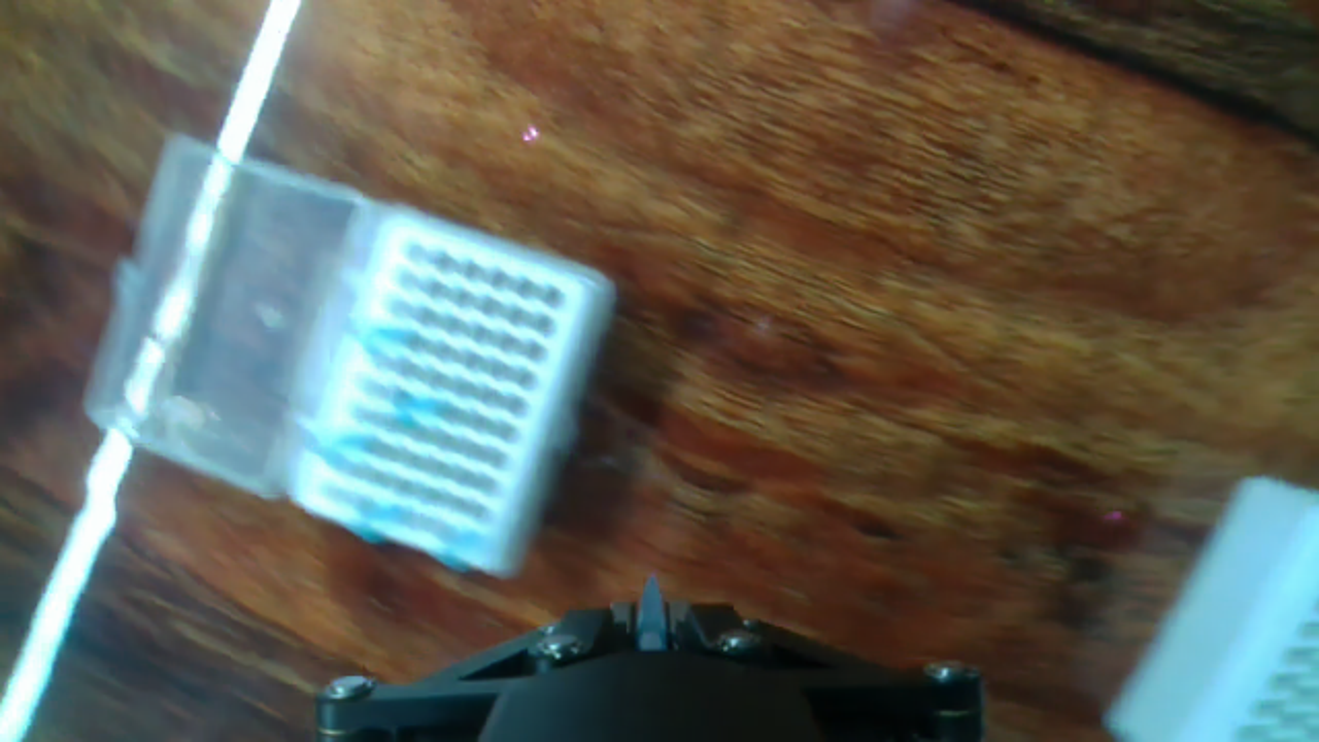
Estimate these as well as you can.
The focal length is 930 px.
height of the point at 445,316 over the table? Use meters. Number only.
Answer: 0.057
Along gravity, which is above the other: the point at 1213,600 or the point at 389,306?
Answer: point at 389,306
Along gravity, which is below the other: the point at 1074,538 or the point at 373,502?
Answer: point at 1074,538
